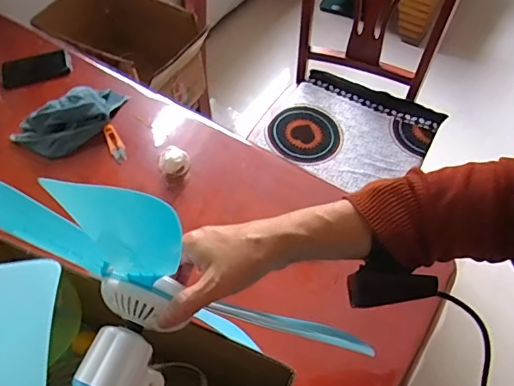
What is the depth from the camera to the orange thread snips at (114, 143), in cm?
87.2
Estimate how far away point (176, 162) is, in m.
0.812
